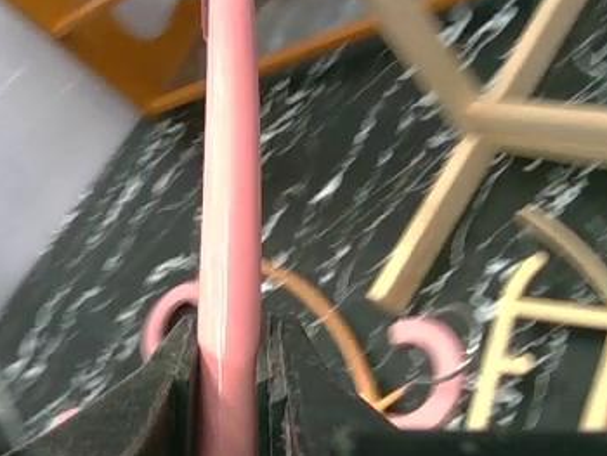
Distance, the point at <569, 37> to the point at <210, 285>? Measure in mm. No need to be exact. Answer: approximately 436 millimetres
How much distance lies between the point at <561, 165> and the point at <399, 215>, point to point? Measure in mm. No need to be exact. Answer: approximately 115 millimetres
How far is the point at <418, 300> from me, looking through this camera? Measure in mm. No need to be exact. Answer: approximately 445 millimetres
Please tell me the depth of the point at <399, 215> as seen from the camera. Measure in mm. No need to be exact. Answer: approximately 495 millimetres
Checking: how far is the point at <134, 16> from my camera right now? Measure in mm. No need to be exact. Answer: approximately 798 millimetres
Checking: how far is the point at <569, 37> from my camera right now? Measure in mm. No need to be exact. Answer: approximately 484 millimetres
